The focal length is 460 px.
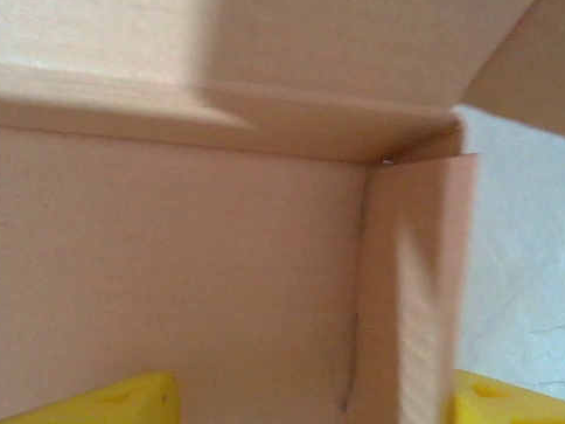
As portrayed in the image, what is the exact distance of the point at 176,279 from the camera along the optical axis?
0.357 feet

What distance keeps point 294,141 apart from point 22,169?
6.0 centimetres

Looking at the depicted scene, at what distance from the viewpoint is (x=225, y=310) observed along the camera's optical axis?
11.2 cm

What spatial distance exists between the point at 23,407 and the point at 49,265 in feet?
0.11

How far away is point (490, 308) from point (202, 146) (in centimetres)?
8.9

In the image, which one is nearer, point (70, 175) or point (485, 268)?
point (70, 175)

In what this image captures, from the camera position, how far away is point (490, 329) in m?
0.12

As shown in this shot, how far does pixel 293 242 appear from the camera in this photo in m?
0.11

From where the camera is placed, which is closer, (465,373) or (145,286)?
(465,373)

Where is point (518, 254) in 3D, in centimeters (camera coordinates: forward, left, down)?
(12.6, -6.6, 1.2)

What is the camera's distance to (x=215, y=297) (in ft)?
0.36

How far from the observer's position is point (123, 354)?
108 millimetres

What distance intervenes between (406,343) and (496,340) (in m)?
0.06

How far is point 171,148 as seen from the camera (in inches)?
4.21

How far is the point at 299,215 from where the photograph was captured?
0.11 metres

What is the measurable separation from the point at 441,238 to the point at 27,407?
0.325ft

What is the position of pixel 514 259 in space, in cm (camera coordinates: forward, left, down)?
(12.5, -6.5, 1.3)

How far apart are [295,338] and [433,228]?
54mm

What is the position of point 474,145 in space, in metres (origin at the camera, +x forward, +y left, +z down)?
(0.121, -0.051, -0.018)

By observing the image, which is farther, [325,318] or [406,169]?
[325,318]

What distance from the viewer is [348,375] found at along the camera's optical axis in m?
0.12
